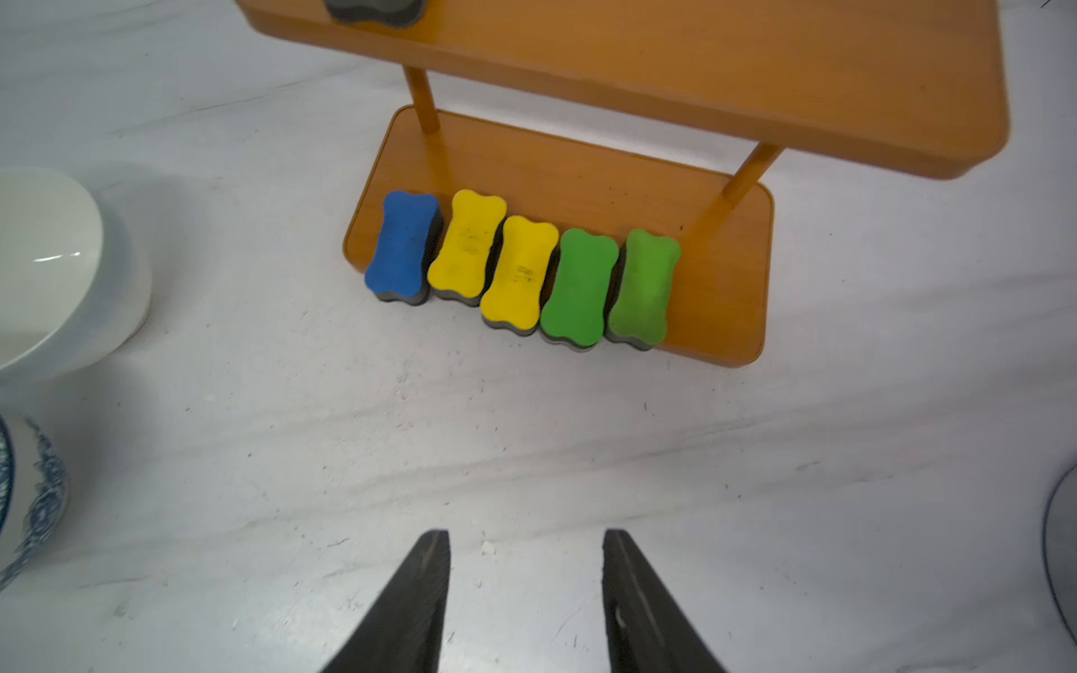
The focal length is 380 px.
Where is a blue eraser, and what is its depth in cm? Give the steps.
Position in the image: (413, 220)
Endpoints: (393, 300), (415, 194)
Apparent span = √((415 - 393)² + (300 - 194)²) = 108 px
Physical span ≈ 7.0 cm
Depth = focal length · physical span / apparent span = 380 · 7.0 / 108 = 24.6 cm
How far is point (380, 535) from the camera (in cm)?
22.8
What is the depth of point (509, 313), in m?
0.235
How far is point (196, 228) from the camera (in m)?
0.283
